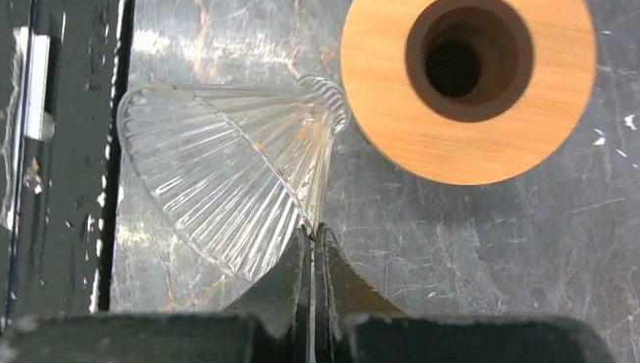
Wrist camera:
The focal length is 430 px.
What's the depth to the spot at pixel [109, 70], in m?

Roughly 0.292 metres.

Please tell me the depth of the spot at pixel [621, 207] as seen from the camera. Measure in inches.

Roughly 11.7 inches.

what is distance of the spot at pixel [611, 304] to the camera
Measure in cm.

Roughly 29.9 centimetres.

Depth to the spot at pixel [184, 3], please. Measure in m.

Roughly 0.292 metres.

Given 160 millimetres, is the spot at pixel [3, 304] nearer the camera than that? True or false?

False.

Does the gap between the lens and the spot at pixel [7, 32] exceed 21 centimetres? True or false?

True.

